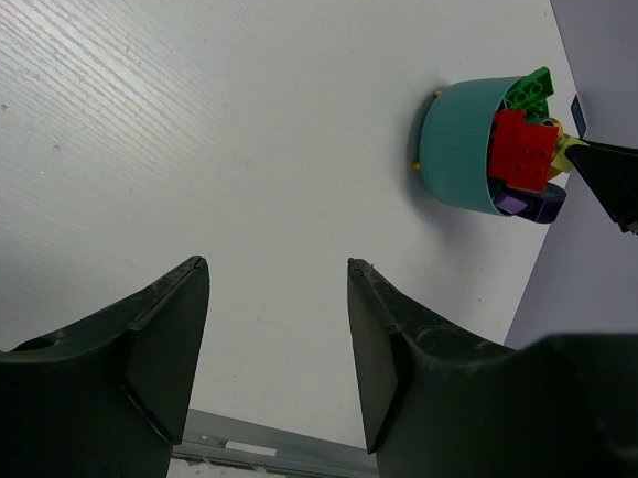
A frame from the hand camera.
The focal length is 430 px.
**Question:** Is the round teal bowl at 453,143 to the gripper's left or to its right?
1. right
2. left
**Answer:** 1. right

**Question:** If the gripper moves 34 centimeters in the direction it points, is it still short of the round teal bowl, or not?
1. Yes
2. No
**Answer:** 2. No

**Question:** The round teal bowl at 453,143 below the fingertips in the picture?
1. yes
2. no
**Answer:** 2. no

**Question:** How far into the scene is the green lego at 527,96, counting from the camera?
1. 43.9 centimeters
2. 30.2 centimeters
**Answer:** 1. 43.9 centimeters

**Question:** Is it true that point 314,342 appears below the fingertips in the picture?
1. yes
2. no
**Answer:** 1. yes

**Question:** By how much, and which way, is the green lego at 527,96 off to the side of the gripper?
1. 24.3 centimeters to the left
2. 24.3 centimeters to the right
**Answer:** 2. 24.3 centimeters to the right

